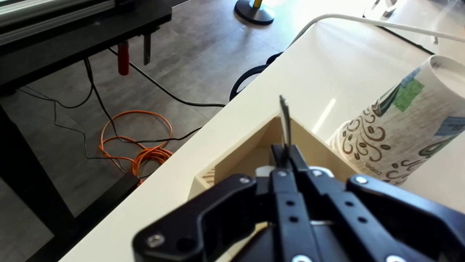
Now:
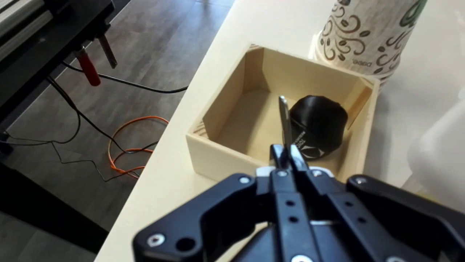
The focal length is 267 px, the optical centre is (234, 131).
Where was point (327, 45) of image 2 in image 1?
[348, 139]
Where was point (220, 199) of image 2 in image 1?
on the gripper
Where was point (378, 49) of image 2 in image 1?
[392, 165]
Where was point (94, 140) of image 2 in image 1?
[94, 114]
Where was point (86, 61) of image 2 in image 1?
[124, 50]
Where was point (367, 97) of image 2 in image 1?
hidden
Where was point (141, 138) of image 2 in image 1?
[139, 130]
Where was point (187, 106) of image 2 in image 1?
[202, 139]
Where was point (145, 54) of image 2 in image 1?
[175, 55]
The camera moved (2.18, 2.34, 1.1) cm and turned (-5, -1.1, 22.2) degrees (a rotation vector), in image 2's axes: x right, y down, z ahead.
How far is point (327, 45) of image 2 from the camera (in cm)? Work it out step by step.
Same point in image 1: (348, 139)
Lens distortion: small
With the camera's turn undone = (348, 139) rotated by (5, 1.1, -22.2) degrees = (345, 71)
Disparity in y = 71 − 45 = 26 px
Pixels from centre = 71 − 131 = -60 px
Depth = (focal length × move down − pixels from centre × move ahead) / disparity = (267 × 2.34 − (-60) × 1.1) / 26 = (624.78 − (-66)) / 26 = 690.78 / 26 = 26.6 cm
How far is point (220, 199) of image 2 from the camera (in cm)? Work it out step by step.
Same point in image 1: it moves with the camera, so can't triangulate
Depth by eye ≈ 10.6 cm
